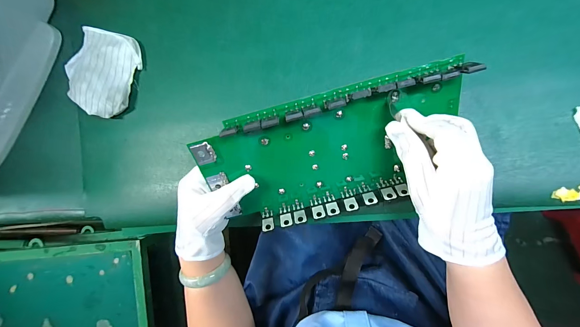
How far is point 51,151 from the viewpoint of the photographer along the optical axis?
40.7 cm

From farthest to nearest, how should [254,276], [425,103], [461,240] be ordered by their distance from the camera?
[254,276] > [425,103] > [461,240]

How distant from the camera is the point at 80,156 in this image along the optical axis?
398 mm

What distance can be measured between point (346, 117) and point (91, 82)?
36.0 cm

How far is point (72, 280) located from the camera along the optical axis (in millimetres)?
521

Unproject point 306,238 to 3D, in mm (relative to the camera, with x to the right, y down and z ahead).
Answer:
(26, 120, 412)

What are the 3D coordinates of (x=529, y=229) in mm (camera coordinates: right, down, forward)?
(859, 236, 920)

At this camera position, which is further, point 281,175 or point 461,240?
point 281,175

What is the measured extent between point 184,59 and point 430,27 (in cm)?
34.0

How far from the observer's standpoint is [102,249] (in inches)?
19.96

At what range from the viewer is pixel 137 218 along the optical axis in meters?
0.379

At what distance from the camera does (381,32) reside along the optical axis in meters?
0.342

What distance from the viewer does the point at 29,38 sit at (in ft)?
1.277

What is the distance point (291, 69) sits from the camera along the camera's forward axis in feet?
1.178

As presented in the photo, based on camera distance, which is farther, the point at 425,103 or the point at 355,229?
the point at 355,229

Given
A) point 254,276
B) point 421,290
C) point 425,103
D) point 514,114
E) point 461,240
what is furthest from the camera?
point 254,276

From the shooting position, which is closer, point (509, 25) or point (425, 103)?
point (425, 103)

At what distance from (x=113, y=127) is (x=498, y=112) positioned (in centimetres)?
52.8

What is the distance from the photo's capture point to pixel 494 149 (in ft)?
1.027

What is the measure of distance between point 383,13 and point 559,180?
29.6 centimetres

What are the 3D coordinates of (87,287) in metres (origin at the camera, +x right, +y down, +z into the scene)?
(-0.406, 0.248, 0.514)

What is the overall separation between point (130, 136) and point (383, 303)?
452 millimetres

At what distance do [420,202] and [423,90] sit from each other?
4.52 inches
